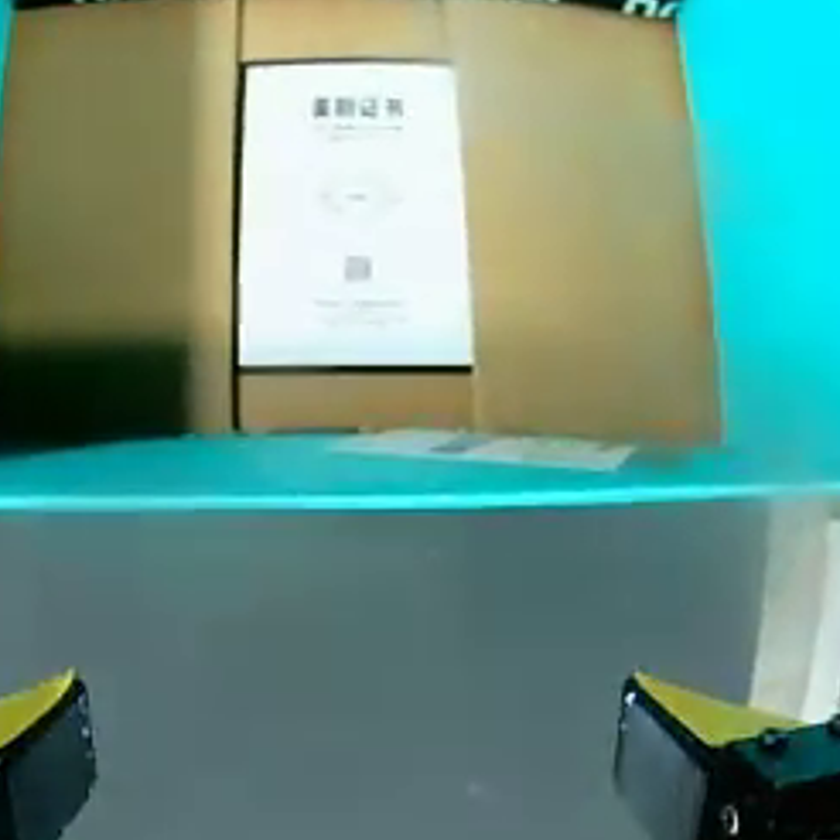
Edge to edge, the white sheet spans 11.2 cm.
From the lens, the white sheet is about 34.5 cm away.
